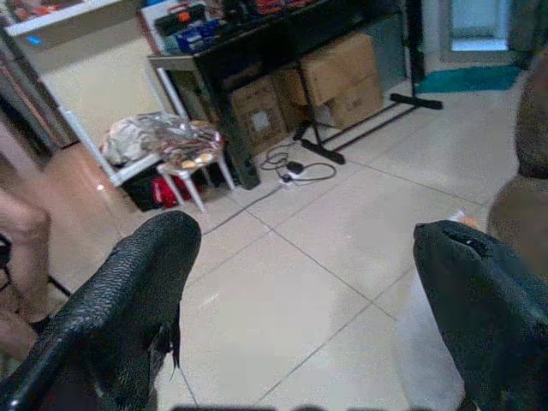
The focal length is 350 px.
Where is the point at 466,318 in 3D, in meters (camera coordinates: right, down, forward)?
(0.041, 0.025, 0.076)

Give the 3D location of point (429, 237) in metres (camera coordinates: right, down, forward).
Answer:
(0.041, 0.009, 0.094)

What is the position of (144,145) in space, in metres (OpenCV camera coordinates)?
(-0.688, -0.313, 1.782)

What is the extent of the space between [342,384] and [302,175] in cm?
102.4

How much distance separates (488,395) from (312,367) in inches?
37.73

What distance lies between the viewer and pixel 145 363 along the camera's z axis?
68 mm

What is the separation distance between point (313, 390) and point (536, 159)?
73.8 centimetres

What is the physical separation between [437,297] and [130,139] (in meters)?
1.891

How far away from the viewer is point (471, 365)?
0.075 m

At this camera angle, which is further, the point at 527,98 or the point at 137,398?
the point at 527,98

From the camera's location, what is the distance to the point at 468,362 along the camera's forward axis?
76 millimetres

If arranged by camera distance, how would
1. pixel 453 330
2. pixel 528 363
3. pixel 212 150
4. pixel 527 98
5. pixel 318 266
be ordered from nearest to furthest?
1. pixel 528 363
2. pixel 453 330
3. pixel 527 98
4. pixel 318 266
5. pixel 212 150

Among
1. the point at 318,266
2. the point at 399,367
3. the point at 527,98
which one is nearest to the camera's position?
the point at 527,98

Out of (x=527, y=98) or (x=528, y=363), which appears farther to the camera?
(x=527, y=98)

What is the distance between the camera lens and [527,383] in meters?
0.061

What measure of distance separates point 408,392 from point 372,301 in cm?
28.2

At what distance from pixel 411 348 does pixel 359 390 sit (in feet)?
0.688

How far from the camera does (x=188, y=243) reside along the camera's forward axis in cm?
9.2

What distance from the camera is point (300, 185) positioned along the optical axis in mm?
1648

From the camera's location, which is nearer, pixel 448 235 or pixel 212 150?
pixel 448 235

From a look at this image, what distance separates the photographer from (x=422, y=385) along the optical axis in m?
0.727

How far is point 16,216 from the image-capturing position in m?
1.028

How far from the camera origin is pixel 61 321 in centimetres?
5.8
